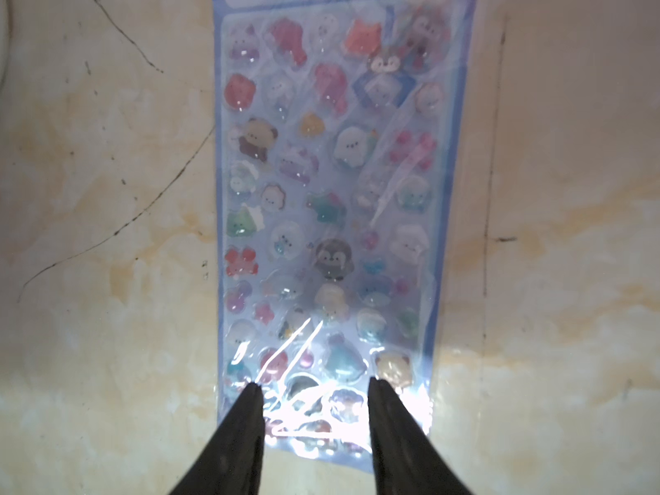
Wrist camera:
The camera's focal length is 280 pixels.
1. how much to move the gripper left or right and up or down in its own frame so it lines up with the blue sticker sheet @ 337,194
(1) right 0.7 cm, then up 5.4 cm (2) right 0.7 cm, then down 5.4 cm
(1) right 0.7 cm, then up 5.4 cm
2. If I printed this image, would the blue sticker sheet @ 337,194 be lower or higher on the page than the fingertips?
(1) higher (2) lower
(1) higher
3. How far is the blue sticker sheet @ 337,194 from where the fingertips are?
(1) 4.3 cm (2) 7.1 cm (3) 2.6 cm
(2) 7.1 cm
